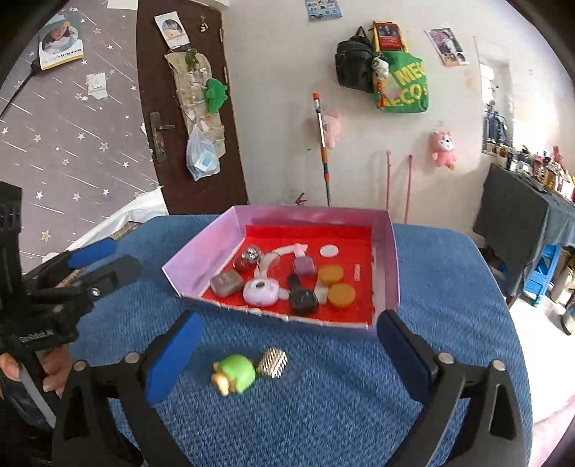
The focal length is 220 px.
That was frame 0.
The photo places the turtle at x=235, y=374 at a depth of 19.3 cm.
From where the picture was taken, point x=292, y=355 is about 23.6 cm away.
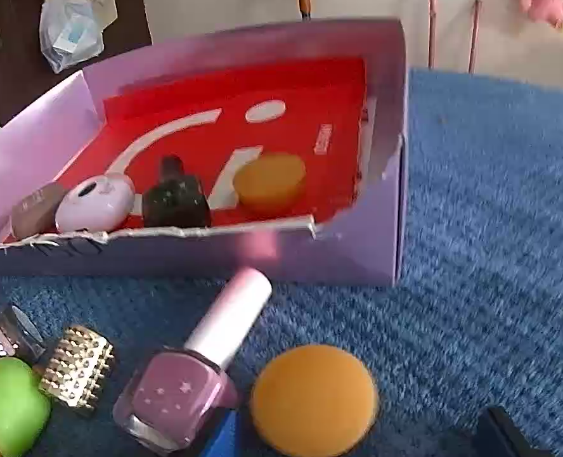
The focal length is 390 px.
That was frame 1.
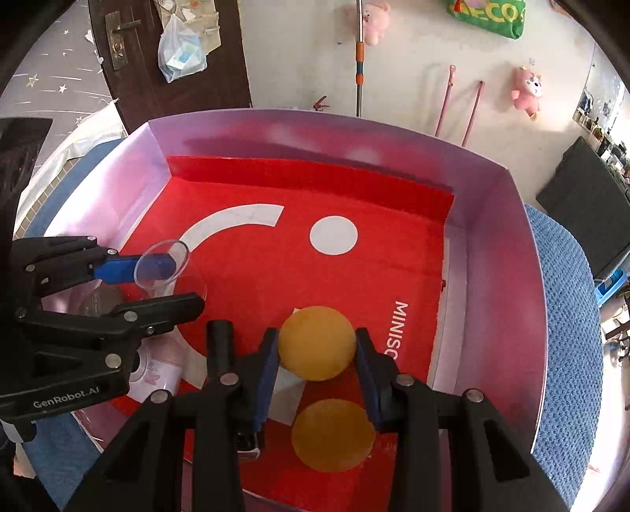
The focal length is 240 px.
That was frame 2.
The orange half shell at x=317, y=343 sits 11.0 cm from the camera.
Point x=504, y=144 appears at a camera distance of 80.2 cm.
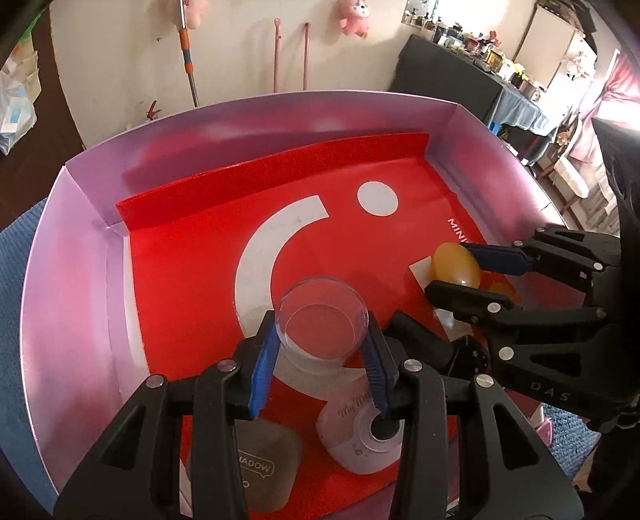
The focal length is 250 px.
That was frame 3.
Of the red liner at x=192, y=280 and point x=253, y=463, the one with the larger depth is the red liner at x=192, y=280.
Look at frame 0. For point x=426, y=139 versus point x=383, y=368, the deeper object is point x=426, y=139.
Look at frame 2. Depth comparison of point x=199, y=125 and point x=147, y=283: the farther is point x=199, y=125.
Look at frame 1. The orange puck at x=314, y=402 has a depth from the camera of 10.5 cm.
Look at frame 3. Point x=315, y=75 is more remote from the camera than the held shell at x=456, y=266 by 90.1 cm.
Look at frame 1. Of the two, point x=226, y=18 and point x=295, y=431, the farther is point x=226, y=18.
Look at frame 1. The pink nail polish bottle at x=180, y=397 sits 11.2 cm from the camera.
